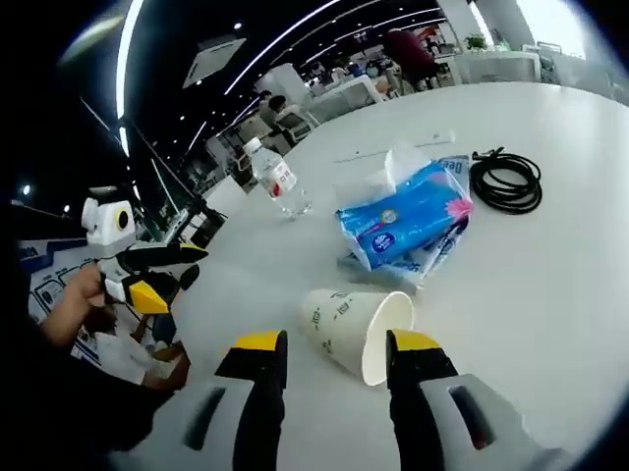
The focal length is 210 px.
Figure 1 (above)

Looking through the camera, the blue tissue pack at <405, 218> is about 20.7 cm away.
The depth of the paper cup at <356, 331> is 13.2 cm.
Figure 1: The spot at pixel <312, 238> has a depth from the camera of 35.5 cm.
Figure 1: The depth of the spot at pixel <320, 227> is 36.5 cm.
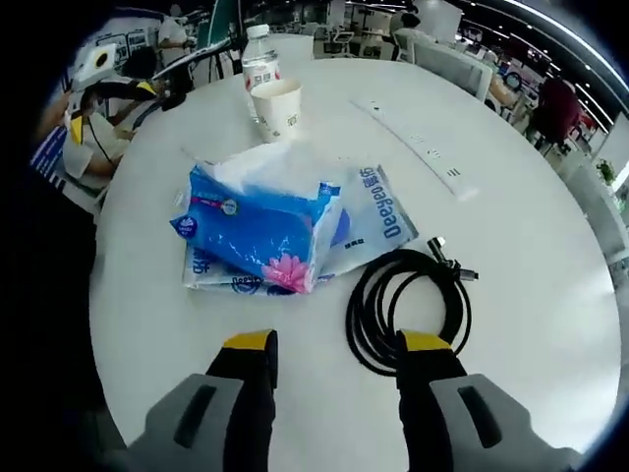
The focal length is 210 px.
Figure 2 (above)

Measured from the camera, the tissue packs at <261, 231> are 15.2 cm away.
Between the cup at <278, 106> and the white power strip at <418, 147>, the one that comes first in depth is the cup.
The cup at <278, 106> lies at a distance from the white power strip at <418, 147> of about 21.9 cm.
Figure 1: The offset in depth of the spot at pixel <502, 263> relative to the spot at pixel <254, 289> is -18.9 cm.
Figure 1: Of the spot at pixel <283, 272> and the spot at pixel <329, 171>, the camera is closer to the spot at pixel <283, 272>.
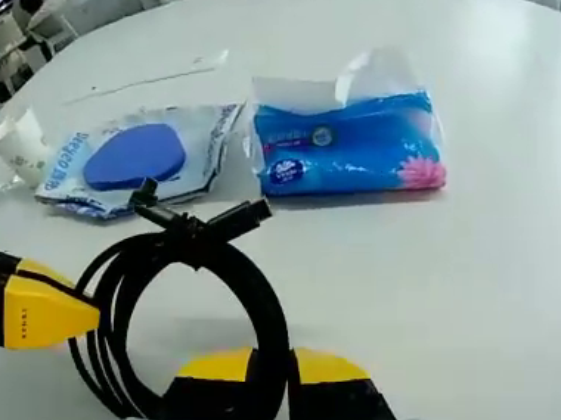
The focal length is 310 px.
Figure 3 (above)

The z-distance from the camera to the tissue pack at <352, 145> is 21.7 cm.
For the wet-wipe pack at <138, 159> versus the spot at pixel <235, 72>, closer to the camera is the wet-wipe pack at <138, 159>.
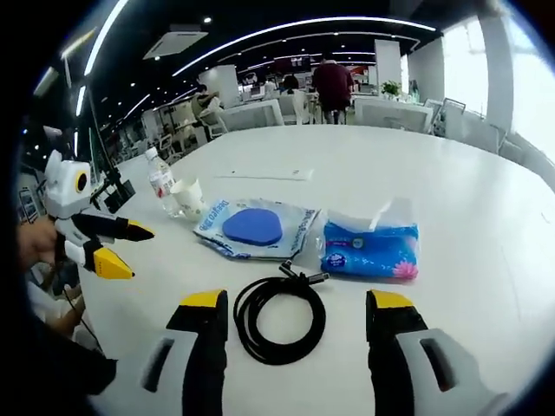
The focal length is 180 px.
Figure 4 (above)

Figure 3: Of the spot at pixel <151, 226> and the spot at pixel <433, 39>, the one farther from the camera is the spot at pixel <433, 39>.
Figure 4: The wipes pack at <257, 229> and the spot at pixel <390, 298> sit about 26.1 cm from each other.
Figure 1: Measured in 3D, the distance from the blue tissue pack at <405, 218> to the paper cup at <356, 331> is 12.8 cm.
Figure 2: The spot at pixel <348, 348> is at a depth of 15.9 cm.
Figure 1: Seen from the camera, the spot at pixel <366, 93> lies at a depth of 88.4 cm.
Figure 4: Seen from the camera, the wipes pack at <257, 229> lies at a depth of 31.4 cm.
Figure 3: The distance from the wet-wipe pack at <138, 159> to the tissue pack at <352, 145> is 19.3 cm.
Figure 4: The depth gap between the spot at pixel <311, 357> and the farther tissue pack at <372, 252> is 6.7 cm.
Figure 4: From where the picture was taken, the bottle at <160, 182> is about 33.9 cm away.
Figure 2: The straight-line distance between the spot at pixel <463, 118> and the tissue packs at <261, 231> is 55.3 cm.
